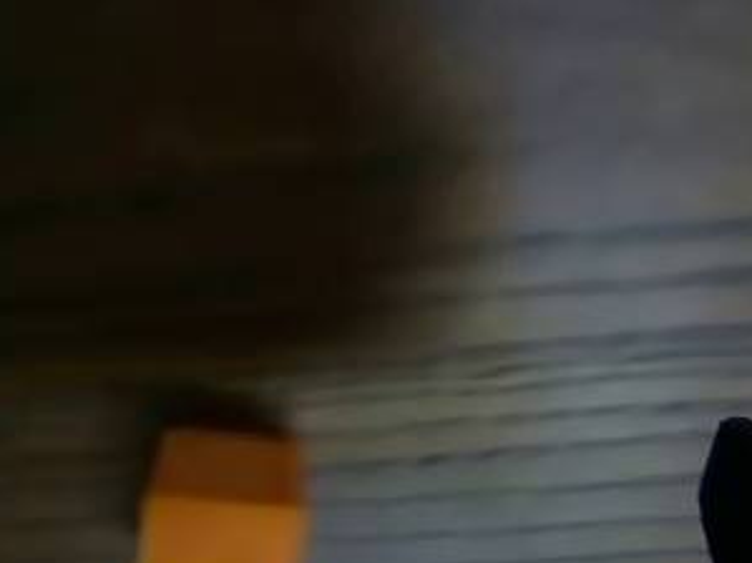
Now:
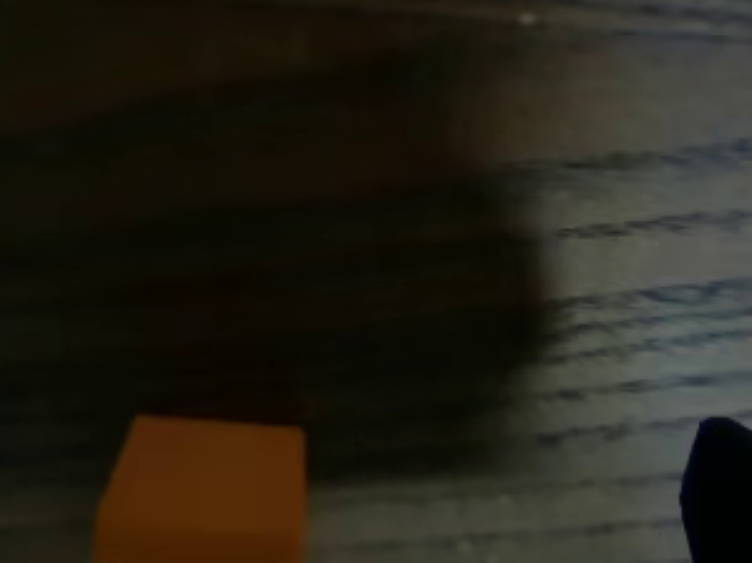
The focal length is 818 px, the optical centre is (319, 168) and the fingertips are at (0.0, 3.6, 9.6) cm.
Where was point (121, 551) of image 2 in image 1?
[167, 518]
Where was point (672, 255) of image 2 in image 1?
[580, 312]
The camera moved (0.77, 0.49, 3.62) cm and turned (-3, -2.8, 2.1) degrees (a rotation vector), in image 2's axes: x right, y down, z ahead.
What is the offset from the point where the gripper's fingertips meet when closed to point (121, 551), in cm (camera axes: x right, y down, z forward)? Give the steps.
Same point in image 1: (167, 518)
Lens distortion: small
Without the rotation = (167, 518) rotated by (3, 2.8, -2.1) degrees = (222, 470)
Disparity in x = 222 - 121 = 101 px
Pixels from centre = 222 - 319 = -97 px
Depth = (focal length × move right - pixels from centre × move ahead) / disparity = (818 × 0.77 - (-97) × 3.62) / 101 = (629.86 - (-351.14)) / 101 = 981 / 101 = 9.7 cm
Right of the camera = (x - centre x) × depth / focal length = (121 - 319) × 9.7 / 818 = -2.3 cm
Down from the camera = (y - centre y) × depth / focal length = (551 - 168) × 9.7 / 818 = 4.5 cm
From the fingertips = (right, down, depth) - fingertips = (-2.3, 4.5, 9.7) - (0.0, 3.6, 9.6) = (-2.3, 0.9, 0.1) cm
Between the fingers? maybe
